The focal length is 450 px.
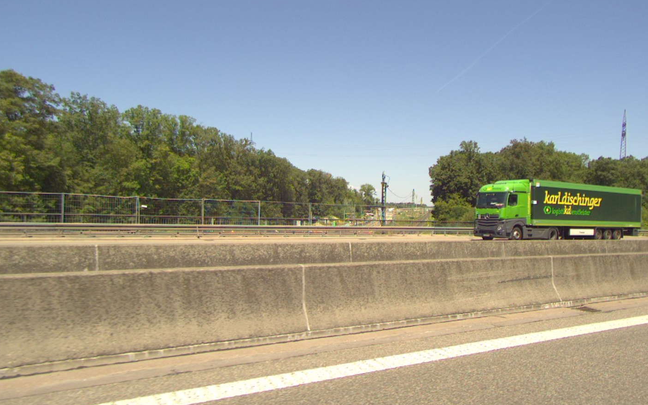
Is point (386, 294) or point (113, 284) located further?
point (386, 294)

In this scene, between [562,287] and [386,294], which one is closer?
[386,294]

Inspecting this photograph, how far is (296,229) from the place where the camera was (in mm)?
29728

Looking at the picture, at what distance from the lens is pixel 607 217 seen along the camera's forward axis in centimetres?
3453

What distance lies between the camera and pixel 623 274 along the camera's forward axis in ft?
30.9

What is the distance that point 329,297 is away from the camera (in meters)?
5.73

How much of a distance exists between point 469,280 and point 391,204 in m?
25.8

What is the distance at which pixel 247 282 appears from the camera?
17.3ft

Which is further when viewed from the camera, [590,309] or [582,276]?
[582,276]

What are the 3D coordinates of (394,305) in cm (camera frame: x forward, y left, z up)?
(629, -97, -138)

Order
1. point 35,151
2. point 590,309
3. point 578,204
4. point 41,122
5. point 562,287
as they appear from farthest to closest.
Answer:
point 41,122, point 35,151, point 578,204, point 562,287, point 590,309

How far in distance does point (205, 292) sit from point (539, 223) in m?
30.0

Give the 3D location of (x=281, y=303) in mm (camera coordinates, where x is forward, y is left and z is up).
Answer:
(5475, 520, -1177)

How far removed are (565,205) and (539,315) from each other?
93.1 ft

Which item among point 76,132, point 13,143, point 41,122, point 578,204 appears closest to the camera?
point 578,204

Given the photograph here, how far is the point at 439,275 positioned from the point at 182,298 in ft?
12.4

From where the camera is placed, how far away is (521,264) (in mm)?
7786

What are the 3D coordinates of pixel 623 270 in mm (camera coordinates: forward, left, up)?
(9518, -6198, -1358)

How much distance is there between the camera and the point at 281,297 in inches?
216

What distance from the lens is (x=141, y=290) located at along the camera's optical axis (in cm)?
461

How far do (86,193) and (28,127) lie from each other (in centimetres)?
1239

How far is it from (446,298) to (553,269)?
9.18ft

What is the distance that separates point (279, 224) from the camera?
27044 mm
